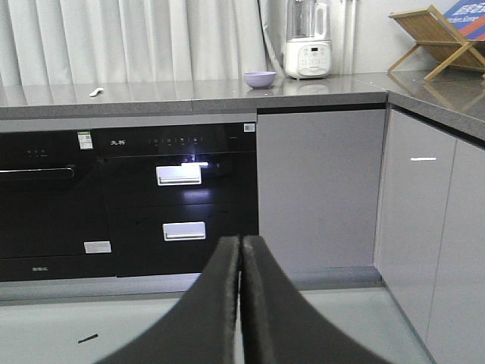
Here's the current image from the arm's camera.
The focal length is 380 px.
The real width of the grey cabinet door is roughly forty-six centimetres.
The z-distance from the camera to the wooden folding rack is one hundred sixty centimetres.
